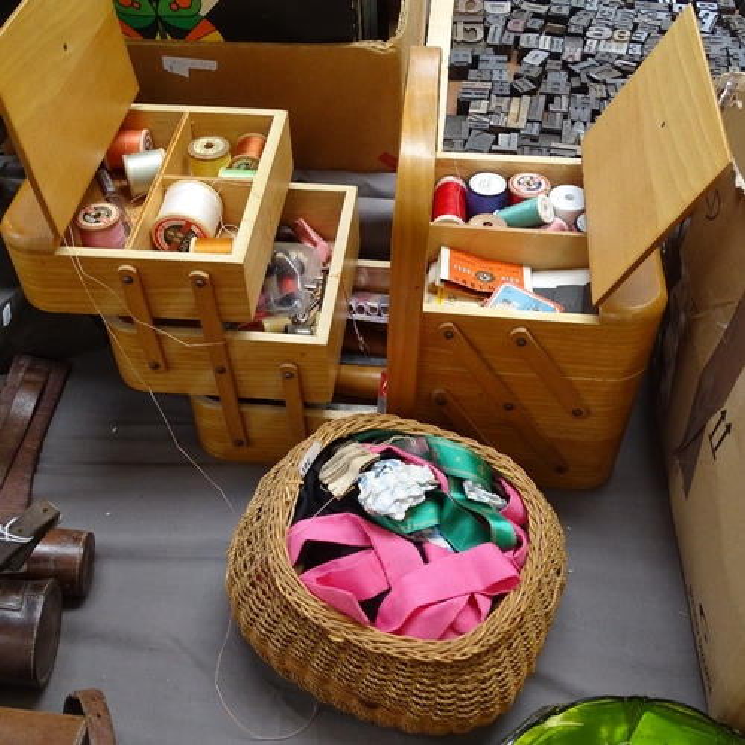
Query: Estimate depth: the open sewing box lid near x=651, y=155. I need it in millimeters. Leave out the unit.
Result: 768
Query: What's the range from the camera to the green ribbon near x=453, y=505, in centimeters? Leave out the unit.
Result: 82.4
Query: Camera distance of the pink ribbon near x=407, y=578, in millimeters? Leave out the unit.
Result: 781
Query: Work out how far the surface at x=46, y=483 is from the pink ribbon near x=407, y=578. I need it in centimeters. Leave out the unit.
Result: 32.7
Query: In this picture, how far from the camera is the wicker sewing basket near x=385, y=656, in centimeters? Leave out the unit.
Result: 74.6
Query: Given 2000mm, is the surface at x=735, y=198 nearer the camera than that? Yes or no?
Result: Yes.
